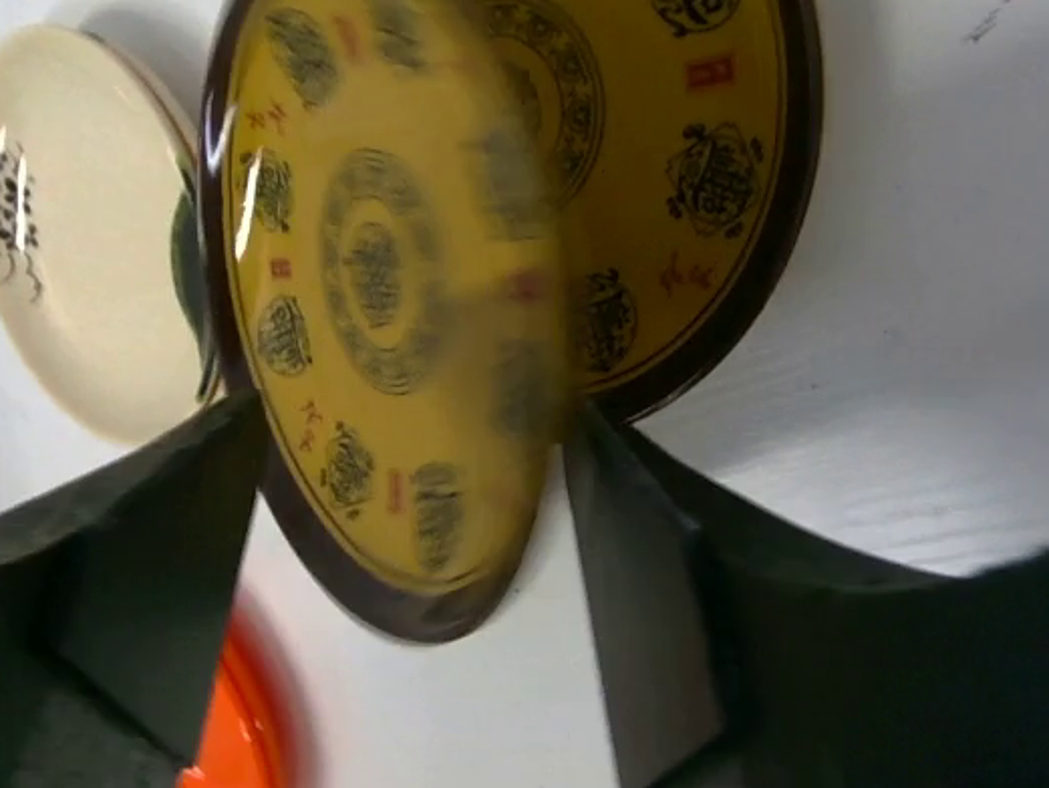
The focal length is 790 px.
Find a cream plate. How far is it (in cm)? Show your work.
Pixel: (63, 234)
Endpoints: (64, 28), (109, 438)
Size in the image = √((109 − 64)² + (438 − 28)²) = 412 px
True size ≈ 15.6 cm
Distance from the camera = focal length × true size / size in the image = 790 × 15.6 / 412 = 29.9 cm
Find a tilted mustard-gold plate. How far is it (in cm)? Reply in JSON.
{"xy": [385, 285], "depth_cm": 16.2}
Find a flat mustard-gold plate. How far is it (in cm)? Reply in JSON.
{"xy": [687, 73], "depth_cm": 15.6}
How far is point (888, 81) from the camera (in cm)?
14.0
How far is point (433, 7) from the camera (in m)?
0.135
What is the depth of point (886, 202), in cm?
14.5
